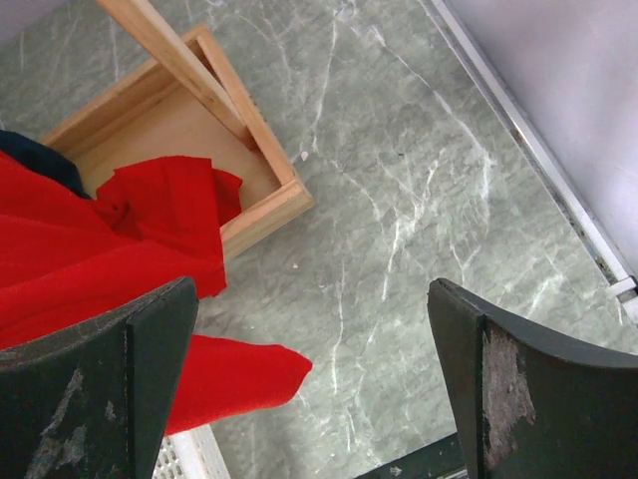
camera range to the surface at (516, 412) - 81 mm
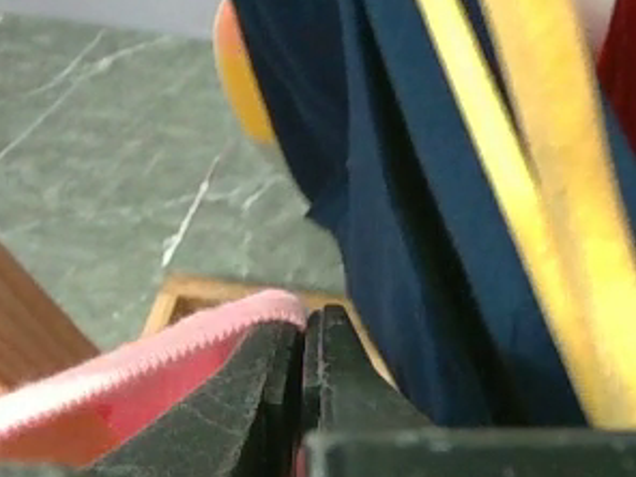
camera range to the surface at (54, 166) - 708 mm
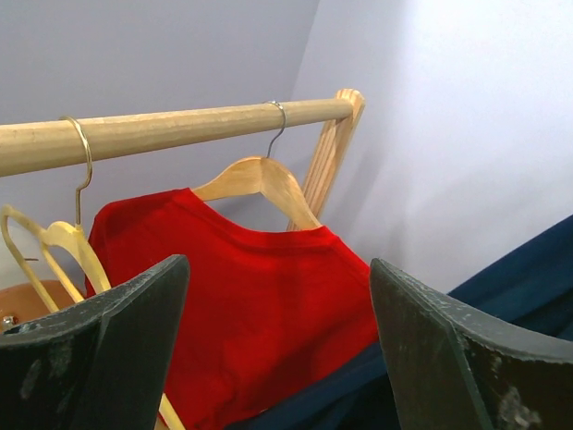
camera range to the surface at (198, 251) - 483 mm
